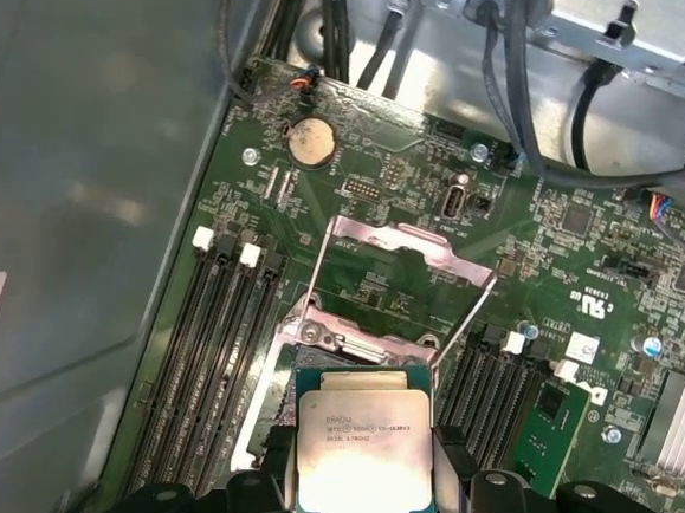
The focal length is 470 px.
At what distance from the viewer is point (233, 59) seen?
0.20 m

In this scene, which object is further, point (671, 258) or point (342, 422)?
point (671, 258)

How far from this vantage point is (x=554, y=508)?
107 millimetres

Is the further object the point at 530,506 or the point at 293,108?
the point at 293,108

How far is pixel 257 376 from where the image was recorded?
20.7 cm

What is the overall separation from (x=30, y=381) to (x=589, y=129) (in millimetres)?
244

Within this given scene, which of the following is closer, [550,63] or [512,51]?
[512,51]

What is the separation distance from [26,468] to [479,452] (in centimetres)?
17.5

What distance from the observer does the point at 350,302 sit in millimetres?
209

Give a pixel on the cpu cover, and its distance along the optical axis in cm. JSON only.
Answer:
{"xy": [396, 236], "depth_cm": 20.5}

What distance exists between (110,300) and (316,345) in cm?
8.5

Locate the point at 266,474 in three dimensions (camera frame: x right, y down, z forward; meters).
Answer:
(-0.018, 0.053, 0.112)

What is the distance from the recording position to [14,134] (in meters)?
0.09

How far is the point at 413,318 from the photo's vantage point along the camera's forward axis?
0.21 meters

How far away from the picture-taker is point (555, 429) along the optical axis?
0.18 metres

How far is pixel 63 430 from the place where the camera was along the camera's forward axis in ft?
0.54

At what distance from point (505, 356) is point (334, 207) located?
9.9 centimetres

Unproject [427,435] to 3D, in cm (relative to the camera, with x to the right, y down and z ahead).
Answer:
(2.7, 5.7, 14.9)
